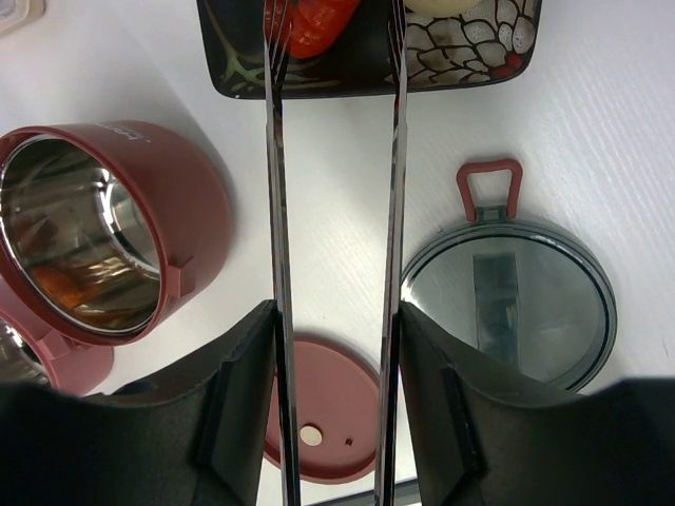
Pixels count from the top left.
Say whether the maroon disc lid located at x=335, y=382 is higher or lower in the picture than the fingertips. lower
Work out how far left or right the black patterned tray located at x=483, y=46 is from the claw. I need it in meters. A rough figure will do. right 0.08 m
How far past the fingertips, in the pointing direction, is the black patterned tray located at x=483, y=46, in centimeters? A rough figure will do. 14 cm
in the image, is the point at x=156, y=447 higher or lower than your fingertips lower
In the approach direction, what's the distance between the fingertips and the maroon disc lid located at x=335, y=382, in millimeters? 62 mm
